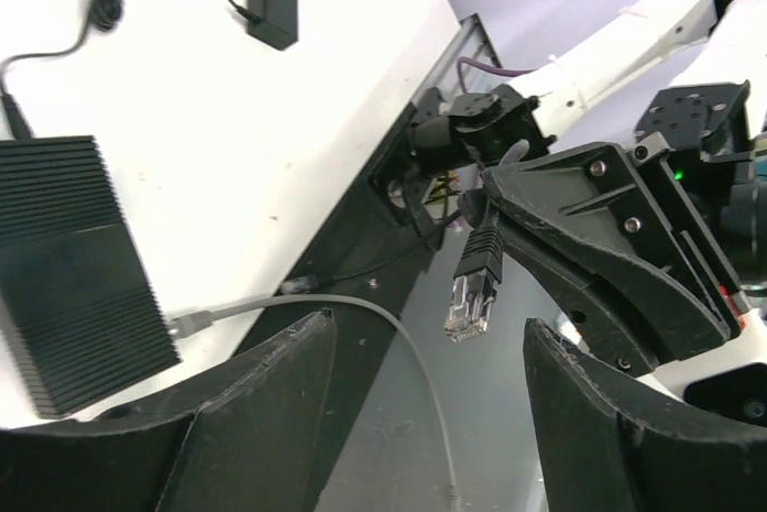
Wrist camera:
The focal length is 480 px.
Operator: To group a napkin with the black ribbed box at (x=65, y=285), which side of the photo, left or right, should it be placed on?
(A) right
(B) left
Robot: B
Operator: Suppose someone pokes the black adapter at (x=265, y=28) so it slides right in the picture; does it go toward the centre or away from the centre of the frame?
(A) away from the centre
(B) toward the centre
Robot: B
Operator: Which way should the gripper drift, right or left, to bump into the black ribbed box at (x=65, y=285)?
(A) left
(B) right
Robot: A
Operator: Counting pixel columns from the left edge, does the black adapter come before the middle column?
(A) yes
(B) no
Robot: A
